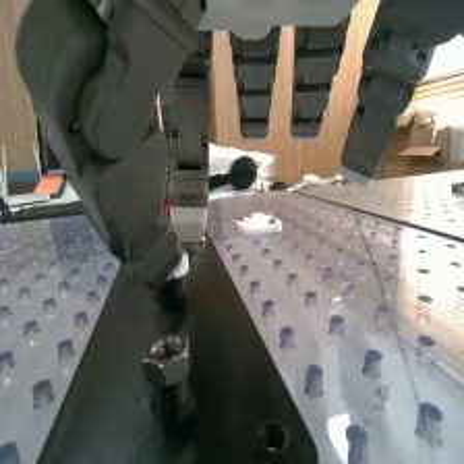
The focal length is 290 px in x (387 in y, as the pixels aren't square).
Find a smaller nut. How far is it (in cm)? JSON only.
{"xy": [166, 363], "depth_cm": 7.8}
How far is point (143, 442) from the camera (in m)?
0.076
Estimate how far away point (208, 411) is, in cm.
8.4
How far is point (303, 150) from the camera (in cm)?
295.1
